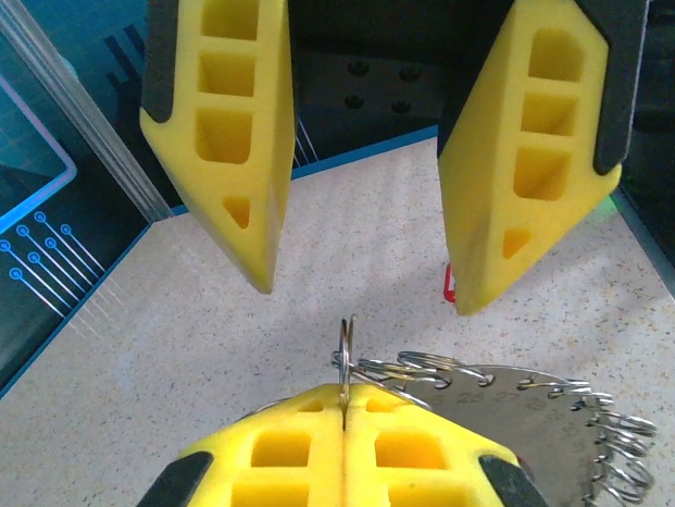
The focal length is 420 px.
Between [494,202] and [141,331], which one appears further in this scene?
[141,331]

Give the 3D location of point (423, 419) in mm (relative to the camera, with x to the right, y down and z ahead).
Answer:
(15, 29, 74)

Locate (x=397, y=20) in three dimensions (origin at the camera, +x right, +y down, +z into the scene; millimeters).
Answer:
(16, -63, 113)

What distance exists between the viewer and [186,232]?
2.316ft

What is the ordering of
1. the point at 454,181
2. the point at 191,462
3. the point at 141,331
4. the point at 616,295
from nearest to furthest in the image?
the point at 191,462 → the point at 454,181 → the point at 616,295 → the point at 141,331

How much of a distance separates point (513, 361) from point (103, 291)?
608 millimetres

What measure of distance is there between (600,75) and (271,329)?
373 mm

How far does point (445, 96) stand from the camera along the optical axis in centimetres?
13.2

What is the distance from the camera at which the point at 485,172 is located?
0.086 m

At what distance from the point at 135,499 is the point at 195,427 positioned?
0.064 m

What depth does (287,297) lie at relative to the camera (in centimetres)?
44.7

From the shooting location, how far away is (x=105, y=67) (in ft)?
2.303

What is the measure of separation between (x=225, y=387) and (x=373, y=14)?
1.118ft

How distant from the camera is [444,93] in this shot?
132 mm

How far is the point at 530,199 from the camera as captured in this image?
0.080m

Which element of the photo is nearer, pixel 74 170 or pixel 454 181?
pixel 454 181

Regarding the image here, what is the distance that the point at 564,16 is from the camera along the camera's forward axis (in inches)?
3.15

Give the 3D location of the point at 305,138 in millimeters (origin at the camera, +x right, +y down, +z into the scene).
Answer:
(-53, -195, 721)

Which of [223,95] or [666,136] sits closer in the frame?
[223,95]

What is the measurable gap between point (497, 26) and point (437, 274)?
0.307 m

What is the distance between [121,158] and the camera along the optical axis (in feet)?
2.569

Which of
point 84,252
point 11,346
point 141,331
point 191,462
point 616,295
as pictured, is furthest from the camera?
point 84,252

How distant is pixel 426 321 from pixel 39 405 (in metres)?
0.447
